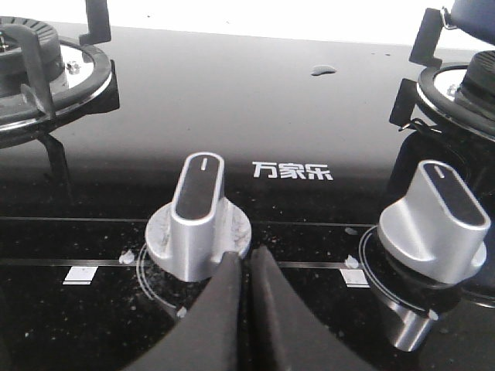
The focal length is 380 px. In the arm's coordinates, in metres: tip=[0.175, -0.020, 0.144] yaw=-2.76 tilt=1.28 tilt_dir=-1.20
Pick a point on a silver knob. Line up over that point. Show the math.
Silver knob: pixel (197, 216)
Going straight down, the gripper lands at: (239, 348)
Error right in the image ≈ -0.017 m
Error up in the image ≈ 0.026 m
Image right, in the arm's axes = (cos(yaw), sin(yaw)) = (cos(-2.76), sin(-2.76)) = (-0.928, -0.372)
Image up, in the arm's axes = (-sin(yaw), cos(yaw)) = (0.372, -0.928)
Move = error right × image right + error up × image up = -0.017 × (-0.928, -0.372) + 0.026 × (0.372, -0.928) = (0.025, -0.018) m
Target = tip + move = (0.175, -0.020) + (0.025, -0.018) = (0.200, -0.038) m
Distance to move = √(0.025² + (-0.018)²) = 0.031 m
Lined up already (within 0.02 m)? 0.031 ≥ 0.02, so no
